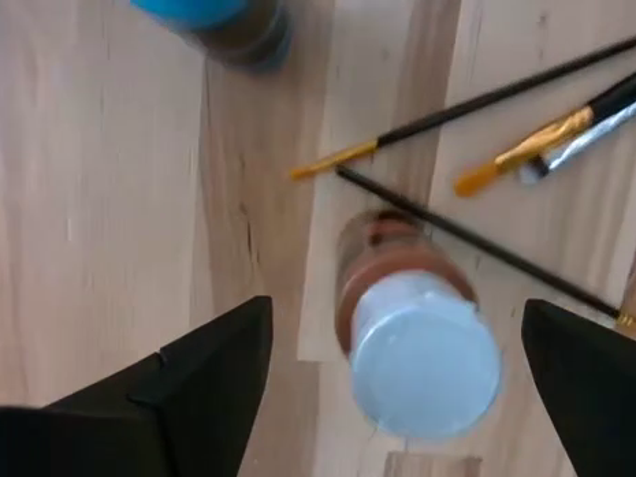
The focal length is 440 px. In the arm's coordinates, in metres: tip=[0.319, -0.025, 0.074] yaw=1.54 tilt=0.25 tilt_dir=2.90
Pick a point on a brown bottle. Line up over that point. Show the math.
Brown bottle: pixel (411, 328)
Going straight down, the gripper lands at: (401, 326)
Offset right in the picture ≈ -0.002 m
Offset up in the picture ≈ 0.008 m
Picture right, in the arm's axes = (cos(yaw), sin(yaw)) = (cos(1.54), sin(1.54)) = (0.031, 1.000)
Picture up, in the arm's axes = (-sin(yaw), cos(yaw)) = (-1.000, 0.031)
Move = offset right · picture right + offset up · picture up = -0.002 · (0.031, 1.000) + 0.008 · (-1.000, 0.031) = (-0.008, -0.002) m
Target = tip + move = (0.319, -0.025) + (-0.008, -0.002) = (0.311, -0.027) m
Distance to move = √((-0.008)² + (-0.002)²) = 0.008 m
Lined up to begin with (within 0.02 m)? 0.008 < 0.02, so yes
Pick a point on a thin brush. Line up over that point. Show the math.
Thin brush: pixel (497, 252)
Going straight down, the gripper lands at: (401, 326)
Offset right in the picture ≈ 0.048 m
Offset up in the picture ≈ 0.010 m
Picture right, in the arm's axes = (cos(yaw), sin(yaw)) = (cos(1.54), sin(1.54)) = (0.031, 1.000)
Picture up, in the arm's axes = (-sin(yaw), cos(yaw)) = (-1.000, 0.031)
Move = offset right · picture right + offset up · picture up = 0.048 · (0.031, 1.000) + 0.010 · (-1.000, 0.031) = (-0.009, 0.048) m
Target = tip + move = (0.319, -0.025) + (-0.009, 0.048) = (0.310, 0.023) m
Distance to move = √((-0.009)² + 0.048²) = 0.049 m
Lined up to begin with (within 0.02 m)? 0.049 ≥ 0.02, so no
